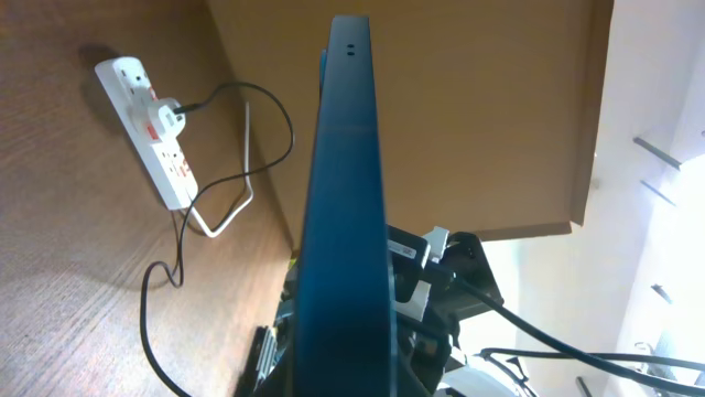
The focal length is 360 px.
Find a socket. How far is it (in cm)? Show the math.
Pixel: (121, 72)
Edges: (114, 59), (188, 206)
Apparent size = sqrt((188 - 114)^2 + (206 - 59)^2) = 165 px
True size ≈ 20.8 cm
Distance = focal length * true size / apparent size = 360 * 20.8 / 165 = 45.4 cm
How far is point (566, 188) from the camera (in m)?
0.90
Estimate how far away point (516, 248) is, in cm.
300.2
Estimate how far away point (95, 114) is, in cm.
40.9
